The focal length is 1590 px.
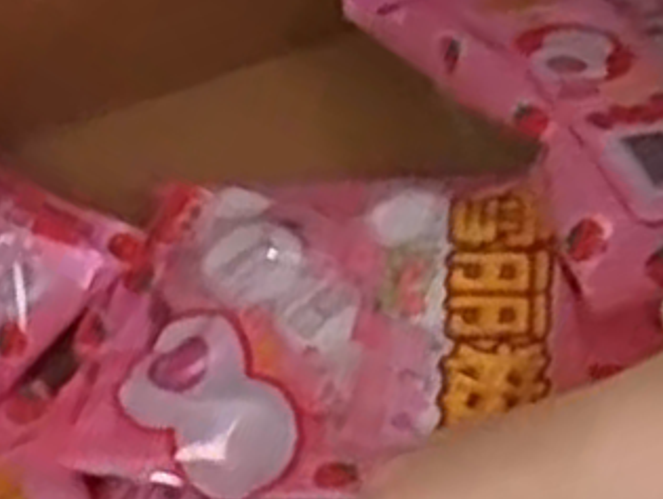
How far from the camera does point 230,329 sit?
0.554 meters

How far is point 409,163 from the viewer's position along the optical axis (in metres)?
0.693

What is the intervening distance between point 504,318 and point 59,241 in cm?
16.2

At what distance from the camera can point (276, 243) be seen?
1.881 ft

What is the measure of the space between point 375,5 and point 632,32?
0.096 m

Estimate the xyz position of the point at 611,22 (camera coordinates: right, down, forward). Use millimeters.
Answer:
(103, -84, 603)

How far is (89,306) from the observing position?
1.885 feet

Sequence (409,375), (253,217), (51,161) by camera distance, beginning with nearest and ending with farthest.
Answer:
(409,375)
(253,217)
(51,161)

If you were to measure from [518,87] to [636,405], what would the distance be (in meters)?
0.264

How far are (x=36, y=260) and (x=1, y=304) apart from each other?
2.1 centimetres

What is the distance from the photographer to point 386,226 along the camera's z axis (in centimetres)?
57.7

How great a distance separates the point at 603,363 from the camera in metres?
0.527

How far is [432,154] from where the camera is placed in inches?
27.17

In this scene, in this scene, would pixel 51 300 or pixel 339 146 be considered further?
pixel 339 146

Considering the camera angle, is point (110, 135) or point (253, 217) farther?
point (110, 135)

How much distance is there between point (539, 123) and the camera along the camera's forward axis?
21.86 inches

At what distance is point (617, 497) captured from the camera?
1.009 feet

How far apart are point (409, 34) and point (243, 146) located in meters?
0.105

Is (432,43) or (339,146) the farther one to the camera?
(339,146)

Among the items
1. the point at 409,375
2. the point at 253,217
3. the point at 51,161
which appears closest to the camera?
the point at 409,375

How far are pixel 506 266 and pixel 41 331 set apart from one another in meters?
0.167

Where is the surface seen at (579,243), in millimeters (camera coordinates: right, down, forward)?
(82, -2, 532)

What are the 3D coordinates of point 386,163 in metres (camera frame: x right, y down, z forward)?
(0.023, -0.037, 0.692)
